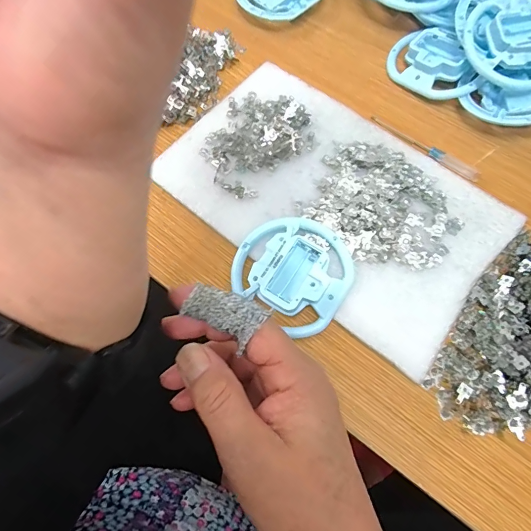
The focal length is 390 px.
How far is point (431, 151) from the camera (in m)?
0.38
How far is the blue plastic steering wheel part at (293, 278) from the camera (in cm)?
33.1
